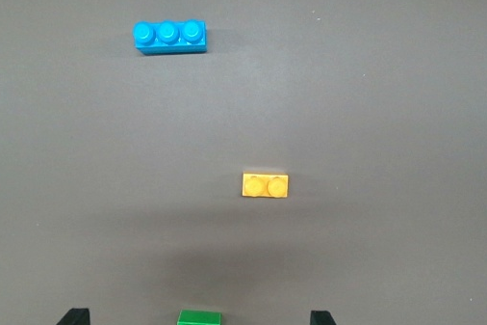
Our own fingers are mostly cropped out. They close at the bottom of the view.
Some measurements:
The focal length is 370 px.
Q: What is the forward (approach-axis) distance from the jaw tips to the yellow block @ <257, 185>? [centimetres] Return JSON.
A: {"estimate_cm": 35.2}
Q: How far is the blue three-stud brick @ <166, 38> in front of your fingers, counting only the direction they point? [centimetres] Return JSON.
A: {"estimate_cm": 34.0}
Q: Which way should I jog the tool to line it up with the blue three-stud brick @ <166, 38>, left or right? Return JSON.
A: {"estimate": "left"}
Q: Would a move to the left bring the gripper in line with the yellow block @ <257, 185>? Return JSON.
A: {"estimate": false}
